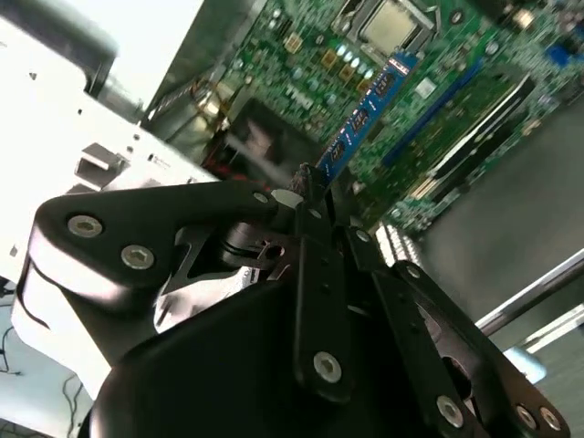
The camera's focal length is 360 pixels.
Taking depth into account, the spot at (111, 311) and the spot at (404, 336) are 6.3 centimetres apart.
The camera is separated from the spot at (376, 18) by 27.5 centimetres.
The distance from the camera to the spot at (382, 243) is 30.8 centimetres.
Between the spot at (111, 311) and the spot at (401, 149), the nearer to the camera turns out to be the spot at (111, 311).
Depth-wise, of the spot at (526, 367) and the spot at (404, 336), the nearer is the spot at (404, 336).
